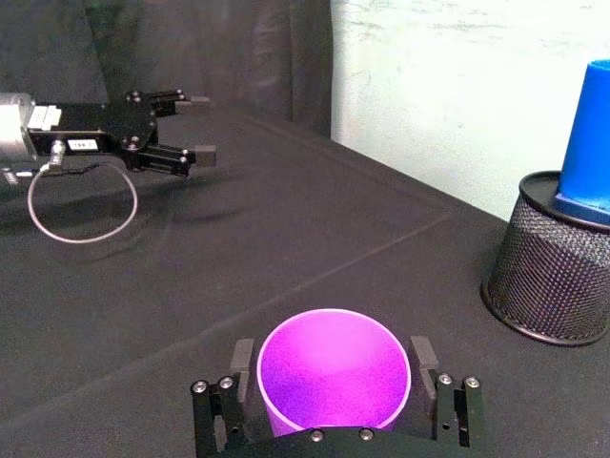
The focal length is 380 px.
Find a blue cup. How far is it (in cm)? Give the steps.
Pixel: (585, 172)
Opposite edges: (584, 82), (584, 204)
Span in pixels = 204 - 82 = 122 px
True span ≈ 7.7 cm
Depth = focal length × true span / span in pixels = 380 × 7.7 / 122 = 24.0 cm
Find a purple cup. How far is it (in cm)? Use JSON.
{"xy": [334, 367], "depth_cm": 17.0}
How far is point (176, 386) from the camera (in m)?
0.237
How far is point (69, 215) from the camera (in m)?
0.418
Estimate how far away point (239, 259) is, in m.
0.353
